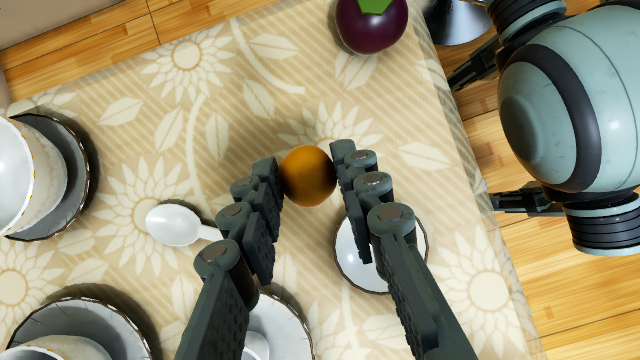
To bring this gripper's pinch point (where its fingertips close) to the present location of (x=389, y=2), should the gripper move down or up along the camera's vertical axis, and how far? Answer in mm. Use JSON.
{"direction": "up", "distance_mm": 132}

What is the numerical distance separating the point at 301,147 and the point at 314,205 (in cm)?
3.1

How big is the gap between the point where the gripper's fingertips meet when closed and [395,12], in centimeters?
16.0

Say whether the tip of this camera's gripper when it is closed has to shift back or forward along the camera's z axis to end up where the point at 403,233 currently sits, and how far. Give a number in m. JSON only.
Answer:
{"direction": "back", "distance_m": 0.062}

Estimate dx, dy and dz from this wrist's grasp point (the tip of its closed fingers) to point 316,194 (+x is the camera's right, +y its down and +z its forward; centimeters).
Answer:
(0.5, 0.6, 0.0)

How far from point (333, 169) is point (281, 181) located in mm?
28

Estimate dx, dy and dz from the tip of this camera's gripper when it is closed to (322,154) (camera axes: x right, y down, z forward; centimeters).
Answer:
(0.8, -1.5, 0.3)

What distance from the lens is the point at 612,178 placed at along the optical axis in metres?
0.387

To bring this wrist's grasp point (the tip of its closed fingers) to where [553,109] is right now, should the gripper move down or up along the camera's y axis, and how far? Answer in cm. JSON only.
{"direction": "up", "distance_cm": 9.3}

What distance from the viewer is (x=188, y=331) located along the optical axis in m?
0.073

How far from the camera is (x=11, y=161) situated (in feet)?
0.919

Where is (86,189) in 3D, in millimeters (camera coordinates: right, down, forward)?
(-212, 9, 269)

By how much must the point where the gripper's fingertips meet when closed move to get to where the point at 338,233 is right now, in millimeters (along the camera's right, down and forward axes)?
(22, 44, 104)

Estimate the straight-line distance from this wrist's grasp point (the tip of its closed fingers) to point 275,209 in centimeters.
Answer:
2.2

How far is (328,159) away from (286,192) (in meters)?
0.028

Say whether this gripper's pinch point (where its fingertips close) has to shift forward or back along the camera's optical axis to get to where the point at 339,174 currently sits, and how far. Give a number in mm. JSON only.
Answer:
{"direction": "back", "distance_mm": 22}

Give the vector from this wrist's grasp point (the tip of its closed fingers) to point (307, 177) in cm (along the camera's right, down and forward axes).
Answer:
(0.0, -0.3, -0.4)

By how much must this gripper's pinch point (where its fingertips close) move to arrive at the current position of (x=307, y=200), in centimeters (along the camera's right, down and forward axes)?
(0.0, 0.9, 0.0)

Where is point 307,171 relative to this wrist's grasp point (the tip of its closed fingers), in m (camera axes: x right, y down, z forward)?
(0.000, -0.006, -0.003)

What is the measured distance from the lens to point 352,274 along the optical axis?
10.01 inches
